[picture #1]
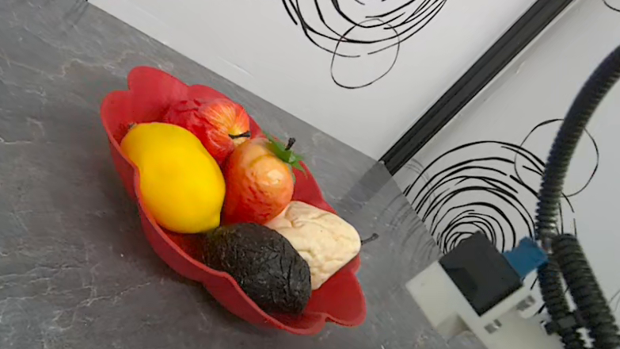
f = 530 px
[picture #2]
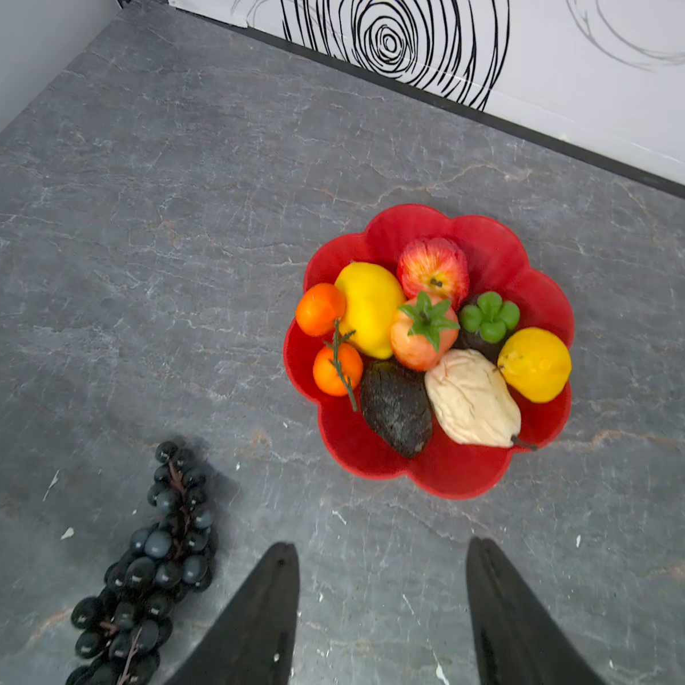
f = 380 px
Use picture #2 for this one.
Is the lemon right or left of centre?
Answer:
right
